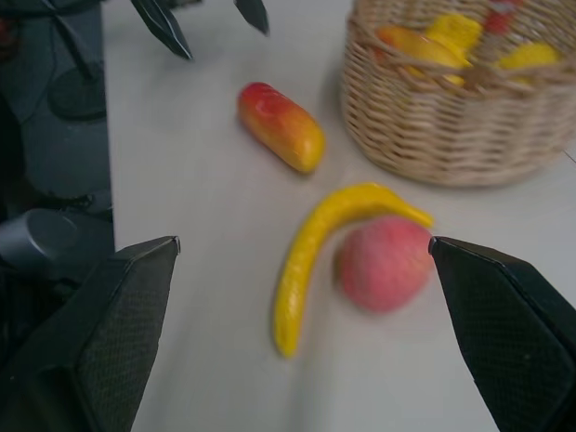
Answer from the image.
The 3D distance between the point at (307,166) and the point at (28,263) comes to 0.343 metres.
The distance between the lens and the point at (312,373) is 0.231 metres.
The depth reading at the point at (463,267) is 0.087 metres.
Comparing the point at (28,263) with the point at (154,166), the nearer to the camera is the point at (154,166).
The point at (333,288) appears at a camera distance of 0.263 metres.
